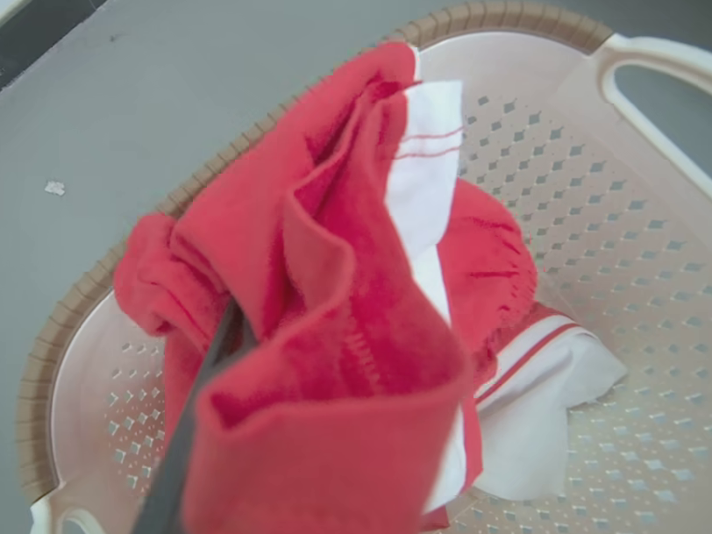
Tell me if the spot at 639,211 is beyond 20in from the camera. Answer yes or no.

No

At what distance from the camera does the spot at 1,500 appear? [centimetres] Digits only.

27.7

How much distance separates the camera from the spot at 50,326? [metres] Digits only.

0.156

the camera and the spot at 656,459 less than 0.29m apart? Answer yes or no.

Yes

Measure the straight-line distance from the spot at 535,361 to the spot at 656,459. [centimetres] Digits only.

6.2

